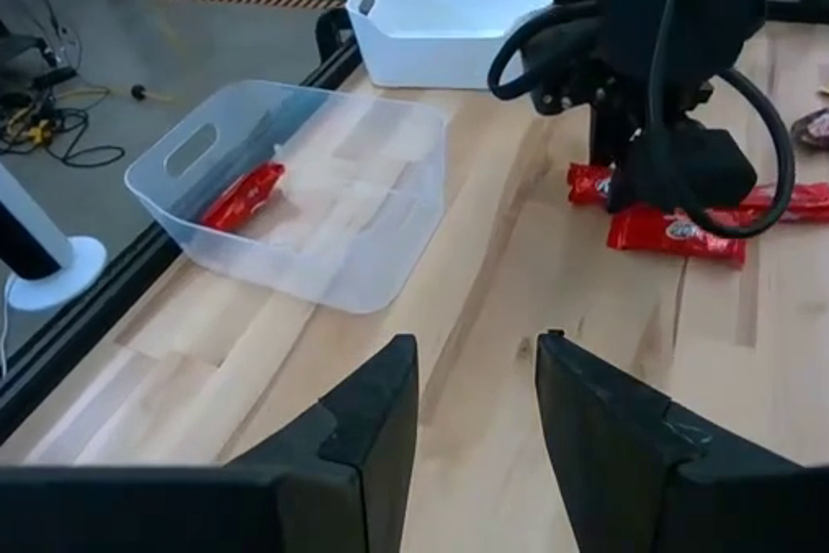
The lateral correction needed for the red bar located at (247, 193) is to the left.
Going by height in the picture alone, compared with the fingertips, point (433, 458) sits lower.
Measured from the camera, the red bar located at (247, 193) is 16.6 inches away.
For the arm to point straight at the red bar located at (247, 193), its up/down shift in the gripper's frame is 1.4 inches down.
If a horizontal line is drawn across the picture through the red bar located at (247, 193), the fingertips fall below it.
